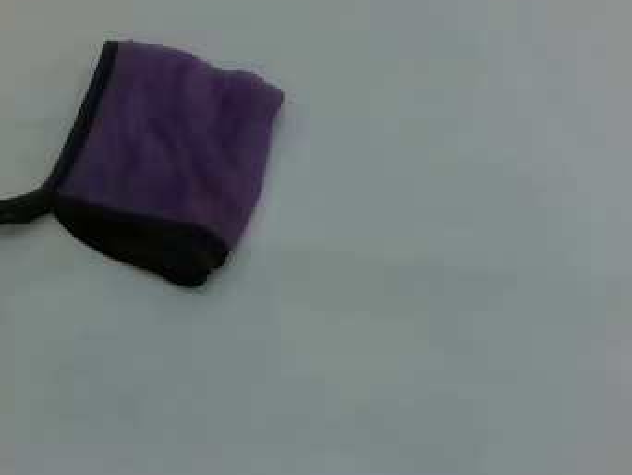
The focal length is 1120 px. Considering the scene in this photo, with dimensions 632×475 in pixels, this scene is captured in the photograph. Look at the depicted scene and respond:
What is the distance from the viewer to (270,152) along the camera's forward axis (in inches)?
23.91

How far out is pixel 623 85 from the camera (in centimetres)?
64.2

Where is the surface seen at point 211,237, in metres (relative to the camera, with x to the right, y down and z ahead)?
(-0.052, 0.000, 0.554)

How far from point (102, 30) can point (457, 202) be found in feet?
0.746

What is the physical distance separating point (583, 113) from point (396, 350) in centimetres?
18.2

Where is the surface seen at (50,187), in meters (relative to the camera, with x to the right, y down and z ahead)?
(-0.137, -0.026, 0.576)

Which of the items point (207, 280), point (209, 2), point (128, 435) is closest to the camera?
point (128, 435)

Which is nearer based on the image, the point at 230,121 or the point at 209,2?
the point at 230,121

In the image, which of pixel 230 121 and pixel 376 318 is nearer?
pixel 376 318

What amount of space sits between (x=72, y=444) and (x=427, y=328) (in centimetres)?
18.0

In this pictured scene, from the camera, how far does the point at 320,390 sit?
0.531 metres

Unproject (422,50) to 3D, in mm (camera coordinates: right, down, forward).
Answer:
(60, -105, 650)

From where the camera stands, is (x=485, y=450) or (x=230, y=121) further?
(x=230, y=121)

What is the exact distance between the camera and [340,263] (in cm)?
57.1

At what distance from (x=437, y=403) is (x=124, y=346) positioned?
0.152 metres

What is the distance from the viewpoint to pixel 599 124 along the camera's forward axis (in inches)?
24.66

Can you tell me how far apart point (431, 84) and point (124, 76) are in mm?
170

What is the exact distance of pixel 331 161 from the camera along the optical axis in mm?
605

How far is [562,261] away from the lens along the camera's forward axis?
57.8 cm

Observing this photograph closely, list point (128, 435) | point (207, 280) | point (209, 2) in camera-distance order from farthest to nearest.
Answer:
point (209, 2) > point (207, 280) > point (128, 435)

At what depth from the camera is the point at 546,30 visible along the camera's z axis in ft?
2.172

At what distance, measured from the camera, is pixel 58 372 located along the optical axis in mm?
530

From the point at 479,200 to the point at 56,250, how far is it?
22.1 centimetres
